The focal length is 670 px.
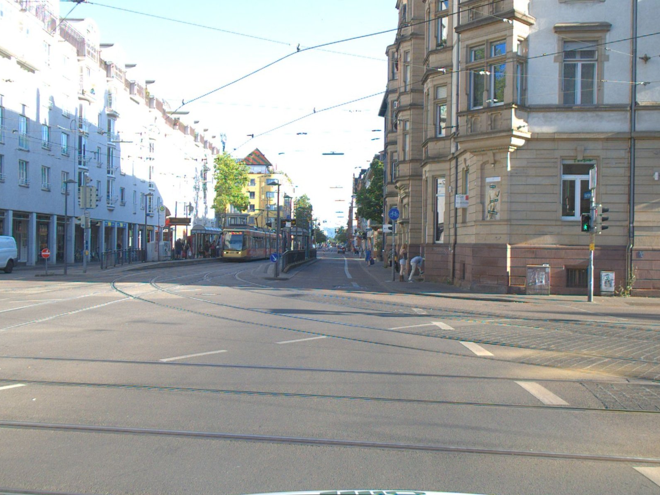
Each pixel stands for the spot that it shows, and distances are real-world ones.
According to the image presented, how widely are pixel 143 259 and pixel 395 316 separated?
111ft

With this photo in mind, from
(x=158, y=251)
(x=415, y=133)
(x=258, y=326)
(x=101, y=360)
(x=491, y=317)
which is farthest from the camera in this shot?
(x=158, y=251)

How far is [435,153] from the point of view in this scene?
3091cm

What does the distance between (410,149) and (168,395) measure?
3366cm

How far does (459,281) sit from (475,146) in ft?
19.2

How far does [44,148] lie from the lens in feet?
152

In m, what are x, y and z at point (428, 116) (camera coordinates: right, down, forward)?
(4.85, -6.15, 32.74)

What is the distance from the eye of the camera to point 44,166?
46690 millimetres

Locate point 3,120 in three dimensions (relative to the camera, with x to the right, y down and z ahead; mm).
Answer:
(-19992, -7397, 40971)

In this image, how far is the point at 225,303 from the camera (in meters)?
17.2

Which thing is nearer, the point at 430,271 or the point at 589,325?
the point at 589,325

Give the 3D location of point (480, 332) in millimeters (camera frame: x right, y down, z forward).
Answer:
(2768, 1484, 12209)

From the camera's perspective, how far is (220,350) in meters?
9.58

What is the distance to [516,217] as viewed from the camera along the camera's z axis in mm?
23942

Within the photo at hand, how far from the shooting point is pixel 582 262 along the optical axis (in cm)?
2357

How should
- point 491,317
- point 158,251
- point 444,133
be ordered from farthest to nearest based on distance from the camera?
point 158,251 > point 444,133 > point 491,317

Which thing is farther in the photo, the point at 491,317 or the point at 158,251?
the point at 158,251

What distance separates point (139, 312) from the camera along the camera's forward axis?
578 inches

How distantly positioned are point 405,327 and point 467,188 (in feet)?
54.0

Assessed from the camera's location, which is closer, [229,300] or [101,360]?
[101,360]

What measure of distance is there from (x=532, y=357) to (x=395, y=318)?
5051 mm

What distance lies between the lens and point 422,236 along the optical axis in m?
32.8

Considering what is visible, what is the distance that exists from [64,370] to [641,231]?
20.8 metres
